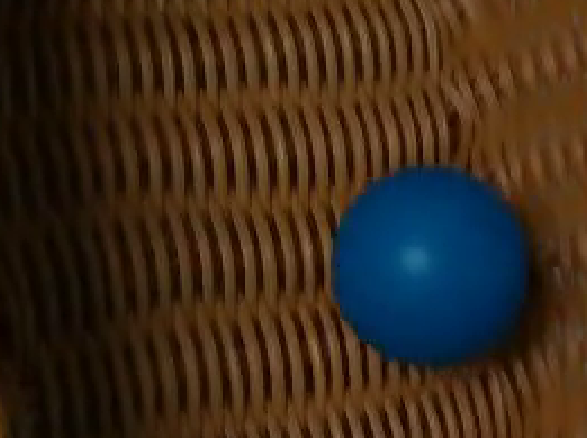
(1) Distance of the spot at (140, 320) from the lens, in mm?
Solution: 298 mm
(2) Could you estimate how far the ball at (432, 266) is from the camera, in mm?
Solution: 299 mm
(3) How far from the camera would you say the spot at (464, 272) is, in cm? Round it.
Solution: 30 cm
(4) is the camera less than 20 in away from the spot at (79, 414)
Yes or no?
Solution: Yes
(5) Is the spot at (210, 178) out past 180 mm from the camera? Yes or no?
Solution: Yes
